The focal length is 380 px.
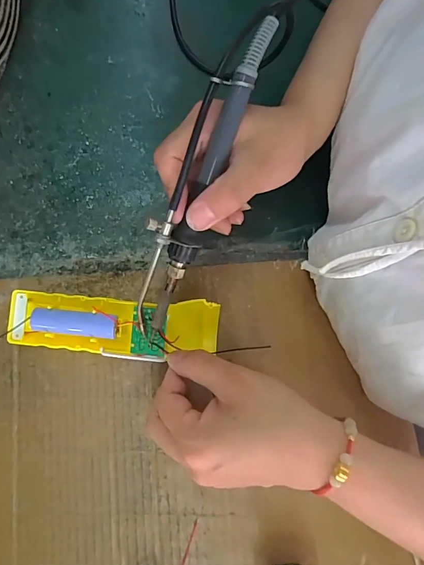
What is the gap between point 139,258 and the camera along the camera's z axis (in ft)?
1.026

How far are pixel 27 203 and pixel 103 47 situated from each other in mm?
155

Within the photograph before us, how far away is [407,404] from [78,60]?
364 millimetres

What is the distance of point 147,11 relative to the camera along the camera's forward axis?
1.091 feet

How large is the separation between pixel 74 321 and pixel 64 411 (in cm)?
7.5

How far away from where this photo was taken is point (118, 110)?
12.73 inches

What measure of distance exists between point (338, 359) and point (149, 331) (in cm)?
14.9

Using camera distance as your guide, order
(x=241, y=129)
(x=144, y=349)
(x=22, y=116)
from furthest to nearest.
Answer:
(x=22, y=116), (x=144, y=349), (x=241, y=129)

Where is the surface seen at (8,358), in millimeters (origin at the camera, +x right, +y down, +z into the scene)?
(-165, 60, 283)

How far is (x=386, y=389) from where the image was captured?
0.877 feet

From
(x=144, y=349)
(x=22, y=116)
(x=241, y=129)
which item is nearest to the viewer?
(x=241, y=129)

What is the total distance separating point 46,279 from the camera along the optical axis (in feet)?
0.966

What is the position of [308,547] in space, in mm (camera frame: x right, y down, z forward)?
(63, 189, 298)

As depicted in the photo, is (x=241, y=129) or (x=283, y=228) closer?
(x=241, y=129)

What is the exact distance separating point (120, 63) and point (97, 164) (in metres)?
0.096

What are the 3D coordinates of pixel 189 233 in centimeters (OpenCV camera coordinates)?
(-1.8, -3.2, 24.3)

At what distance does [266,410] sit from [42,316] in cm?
16.7

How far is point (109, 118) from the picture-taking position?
322mm

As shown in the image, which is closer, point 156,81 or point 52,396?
point 52,396

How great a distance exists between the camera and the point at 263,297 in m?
0.316

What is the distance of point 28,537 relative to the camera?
27.2cm

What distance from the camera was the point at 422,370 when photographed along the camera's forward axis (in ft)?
0.767

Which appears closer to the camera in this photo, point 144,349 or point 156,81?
point 144,349
